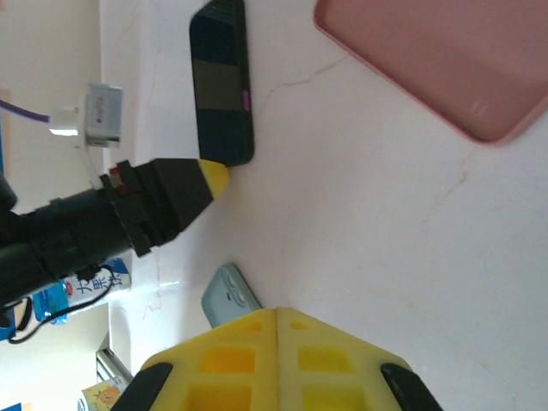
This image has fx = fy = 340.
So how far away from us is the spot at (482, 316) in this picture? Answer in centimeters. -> Approx. 17.5 centimeters
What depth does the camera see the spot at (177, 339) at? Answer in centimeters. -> Approx. 41.9 centimeters
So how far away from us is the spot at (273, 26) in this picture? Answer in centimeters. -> Approx. 26.6 centimeters
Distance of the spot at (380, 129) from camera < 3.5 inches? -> No
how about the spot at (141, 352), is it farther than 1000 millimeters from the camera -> No
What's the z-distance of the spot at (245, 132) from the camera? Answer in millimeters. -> Approx. 290 millimeters
